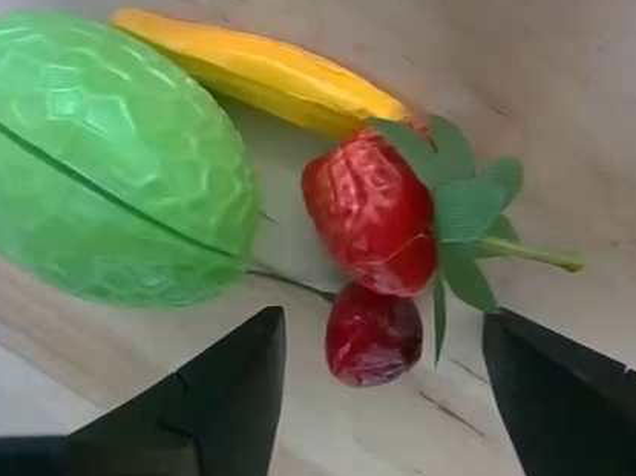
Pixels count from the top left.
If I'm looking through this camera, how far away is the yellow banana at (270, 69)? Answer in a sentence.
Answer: The yellow banana at (270, 69) has a depth from the camera of 9.9 centimeters.
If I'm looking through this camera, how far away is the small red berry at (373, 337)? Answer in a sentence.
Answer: The small red berry at (373, 337) has a depth from the camera of 9.8 centimeters.
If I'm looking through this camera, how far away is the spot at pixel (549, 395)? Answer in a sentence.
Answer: The spot at pixel (549, 395) has a depth from the camera of 8.0 centimeters.
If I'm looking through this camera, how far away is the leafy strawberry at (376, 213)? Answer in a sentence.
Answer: The leafy strawberry at (376, 213) has a depth from the camera of 8.1 centimeters.
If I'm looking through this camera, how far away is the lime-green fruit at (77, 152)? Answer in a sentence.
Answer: The lime-green fruit at (77, 152) has a depth from the camera of 7.9 centimeters.
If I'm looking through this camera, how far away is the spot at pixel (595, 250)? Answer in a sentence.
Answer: The spot at pixel (595, 250) has a depth from the camera of 9.7 centimeters.
